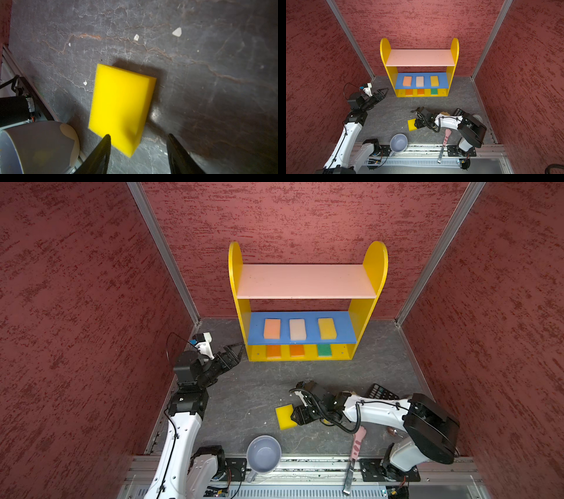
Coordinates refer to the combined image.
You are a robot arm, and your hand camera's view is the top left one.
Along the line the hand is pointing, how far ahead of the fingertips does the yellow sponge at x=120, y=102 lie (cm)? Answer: Approximately 2.6 cm.
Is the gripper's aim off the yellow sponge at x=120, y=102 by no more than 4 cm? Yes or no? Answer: Yes.
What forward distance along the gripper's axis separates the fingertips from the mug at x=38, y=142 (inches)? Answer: Approximately 1.0 in.
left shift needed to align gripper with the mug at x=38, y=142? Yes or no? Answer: Yes.
